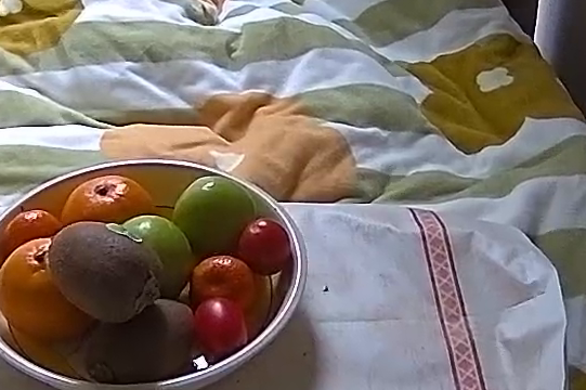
<question>Turn this photo 90° to the right: does the red fruit near x=219, y=325 end up below or above the brown kiwi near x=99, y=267?
1) below 2) above</question>
<answer>1)</answer>
<question>If I nudge the brown kiwi away from the red fruit near x=219, y=325, which way does it travel in the photo, right or left?
1) right 2) left</question>
<answer>2)</answer>
